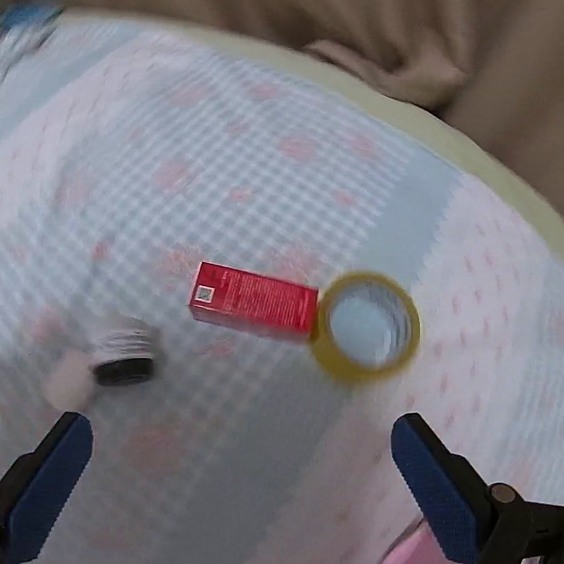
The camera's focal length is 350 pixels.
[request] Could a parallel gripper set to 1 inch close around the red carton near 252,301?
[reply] No.
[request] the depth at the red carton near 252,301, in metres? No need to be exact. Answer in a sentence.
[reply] Along the camera's viewing axis, the red carton near 252,301 is 0.28 metres out.
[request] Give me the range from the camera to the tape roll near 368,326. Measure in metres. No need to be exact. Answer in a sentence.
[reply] Looking through the camera, the tape roll near 368,326 is about 0.31 metres away.
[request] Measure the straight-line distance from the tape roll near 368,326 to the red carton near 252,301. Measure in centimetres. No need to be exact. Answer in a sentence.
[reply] The real-world distance between the tape roll near 368,326 and the red carton near 252,301 is approximately 12 centimetres.
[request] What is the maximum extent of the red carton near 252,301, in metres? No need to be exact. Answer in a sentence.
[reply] The physical length of the red carton near 252,301 comes to roughly 0.10 metres.
